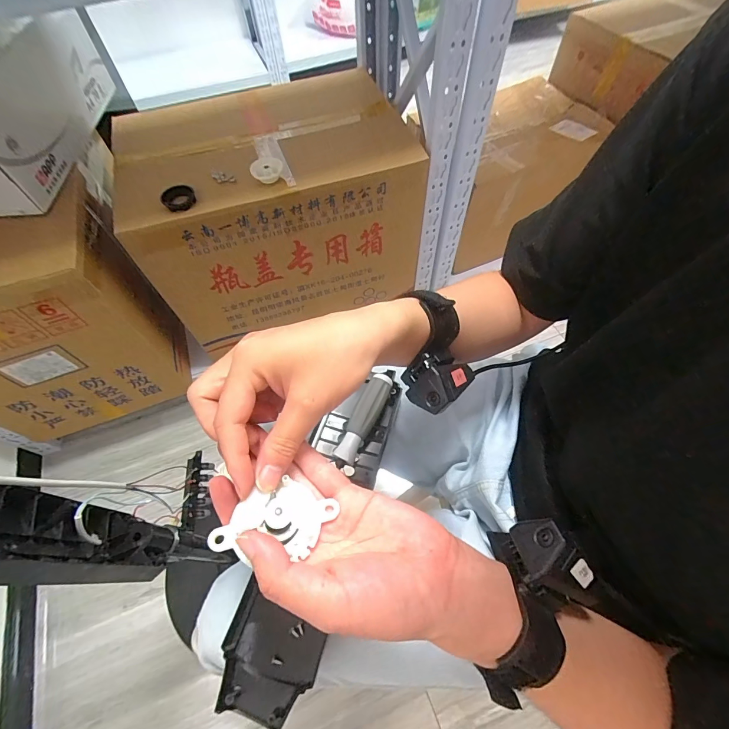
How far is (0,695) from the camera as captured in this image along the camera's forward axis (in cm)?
75.2

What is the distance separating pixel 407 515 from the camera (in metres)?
0.220

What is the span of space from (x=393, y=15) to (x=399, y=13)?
14 mm

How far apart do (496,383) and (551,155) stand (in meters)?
0.790

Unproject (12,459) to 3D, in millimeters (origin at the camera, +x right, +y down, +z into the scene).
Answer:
(-952, 258, 1002)

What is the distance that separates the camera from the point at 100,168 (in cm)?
89.8

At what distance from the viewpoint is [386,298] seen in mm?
1012

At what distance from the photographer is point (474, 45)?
557 millimetres

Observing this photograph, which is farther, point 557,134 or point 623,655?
point 557,134

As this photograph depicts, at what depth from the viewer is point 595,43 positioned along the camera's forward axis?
0.930 metres

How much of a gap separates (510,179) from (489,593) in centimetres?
97.0

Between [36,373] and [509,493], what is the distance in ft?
3.002

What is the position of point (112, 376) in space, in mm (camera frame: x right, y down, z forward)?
(-586, 28, 860)

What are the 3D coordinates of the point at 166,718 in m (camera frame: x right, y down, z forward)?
(-0.417, 0.744, 0.778)

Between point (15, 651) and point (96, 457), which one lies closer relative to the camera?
point (15, 651)

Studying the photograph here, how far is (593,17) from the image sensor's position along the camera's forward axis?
92.1 cm

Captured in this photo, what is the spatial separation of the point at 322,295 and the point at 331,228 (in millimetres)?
204

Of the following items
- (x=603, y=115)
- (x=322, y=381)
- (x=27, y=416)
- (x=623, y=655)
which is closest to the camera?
(x=322, y=381)

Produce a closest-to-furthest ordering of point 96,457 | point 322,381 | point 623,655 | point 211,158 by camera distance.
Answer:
point 322,381 → point 623,655 → point 211,158 → point 96,457

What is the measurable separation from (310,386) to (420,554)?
0.110 meters

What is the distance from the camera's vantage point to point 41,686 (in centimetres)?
80.3

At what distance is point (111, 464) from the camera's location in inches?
41.67

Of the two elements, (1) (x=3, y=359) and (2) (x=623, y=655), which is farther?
(1) (x=3, y=359)
